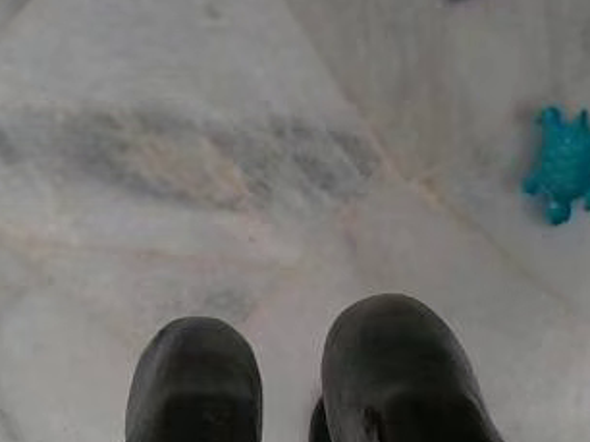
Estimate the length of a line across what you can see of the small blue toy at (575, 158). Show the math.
Actual size ~ 8.9 cm
Opposite edges: (560, 222), (586, 113)
Size in the image = sqrt((586 - 560)**2 + (222 - 113)**2) = 112 px
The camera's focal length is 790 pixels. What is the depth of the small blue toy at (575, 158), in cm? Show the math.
Depth = focal length * actual size / size in the image = 790 * 8.9 / 112 = 62.8 cm
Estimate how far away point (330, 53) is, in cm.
64.8
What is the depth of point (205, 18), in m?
0.655
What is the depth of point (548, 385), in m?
0.637
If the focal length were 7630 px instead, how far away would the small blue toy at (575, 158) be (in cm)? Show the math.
Depth = focal length * actual size / size in the image = 7630 * 8.9 / 112 = 606.3 cm
